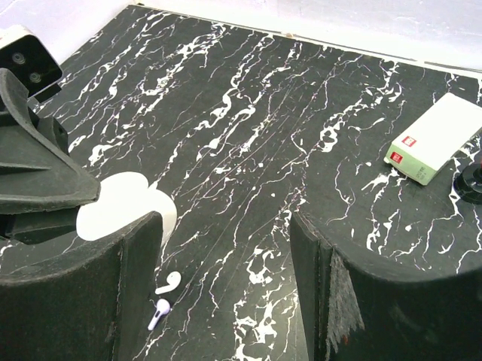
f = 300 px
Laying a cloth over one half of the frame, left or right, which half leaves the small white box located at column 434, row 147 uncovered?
left
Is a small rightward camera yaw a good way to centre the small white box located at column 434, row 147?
yes
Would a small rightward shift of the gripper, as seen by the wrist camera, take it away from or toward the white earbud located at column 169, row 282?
away from
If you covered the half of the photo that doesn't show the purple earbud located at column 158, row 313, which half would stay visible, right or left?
left
